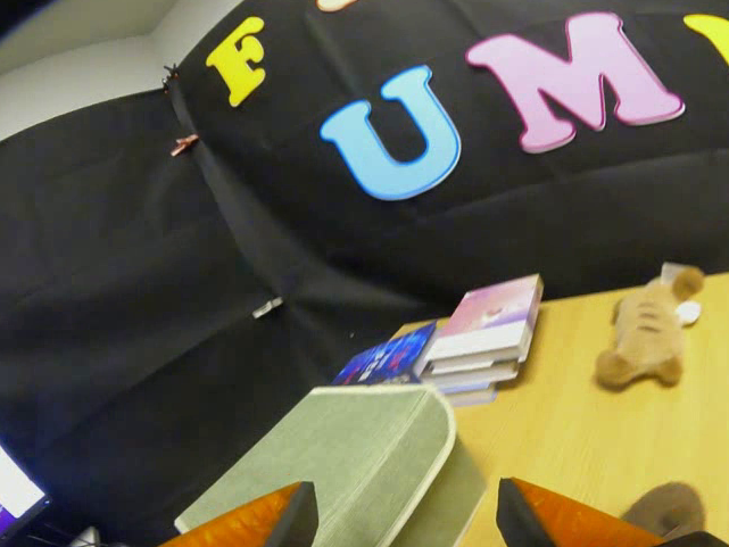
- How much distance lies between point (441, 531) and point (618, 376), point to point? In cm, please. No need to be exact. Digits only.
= 30
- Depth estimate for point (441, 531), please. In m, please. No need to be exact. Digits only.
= 0.26
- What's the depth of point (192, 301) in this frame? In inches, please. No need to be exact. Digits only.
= 40
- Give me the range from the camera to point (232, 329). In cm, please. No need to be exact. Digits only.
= 105
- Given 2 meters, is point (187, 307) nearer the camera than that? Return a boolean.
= true
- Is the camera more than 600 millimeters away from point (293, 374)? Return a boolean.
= true
